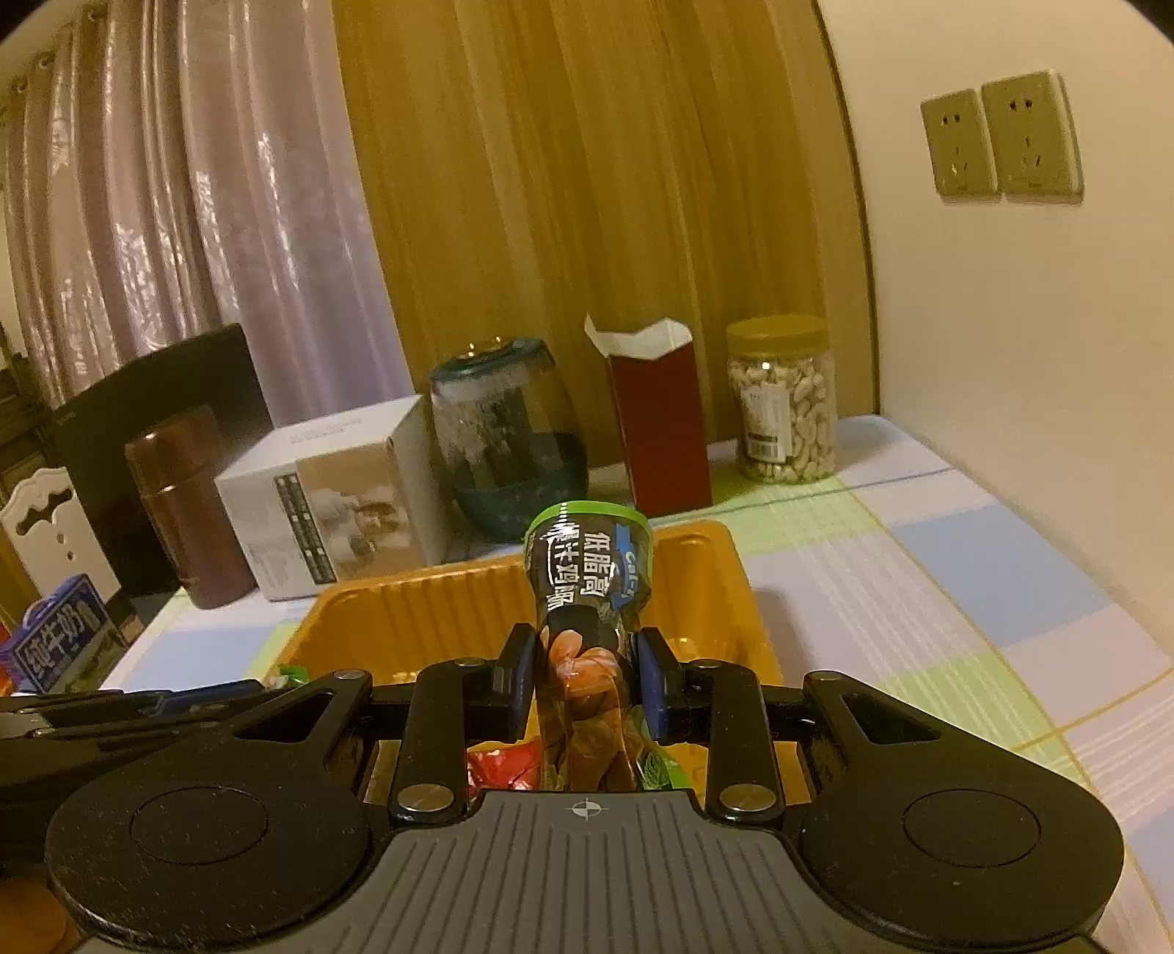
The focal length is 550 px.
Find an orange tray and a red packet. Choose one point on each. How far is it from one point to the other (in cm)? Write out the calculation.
Orange tray: pixel (389, 627), depth ≈ 34.8 cm
Red packet: pixel (650, 362), depth ≈ 40.8 cm
Difference across the image ≈ 26.4 cm
Depth difference = 40.8 - 34.8 = 6.0 cm
Total distance = √(difference across the image² + depth difference²) = √(26.4² + 6.0²) = 27.1 cm
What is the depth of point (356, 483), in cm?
42.1
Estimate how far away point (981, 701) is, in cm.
22.4
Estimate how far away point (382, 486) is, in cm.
42.4
